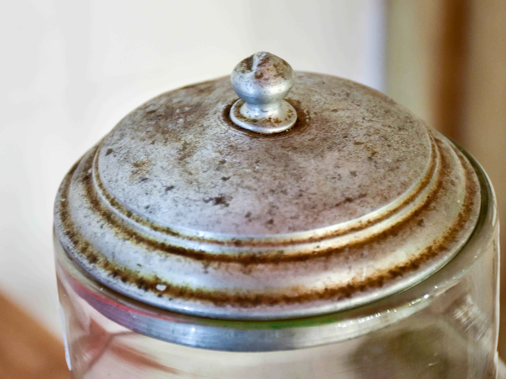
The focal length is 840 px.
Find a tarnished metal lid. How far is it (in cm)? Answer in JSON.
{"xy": [268, 199], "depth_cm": 26.8}
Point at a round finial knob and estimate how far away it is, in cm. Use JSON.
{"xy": [263, 93], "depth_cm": 28.9}
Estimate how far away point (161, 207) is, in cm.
27.1
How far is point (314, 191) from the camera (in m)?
0.270
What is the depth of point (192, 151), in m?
0.287
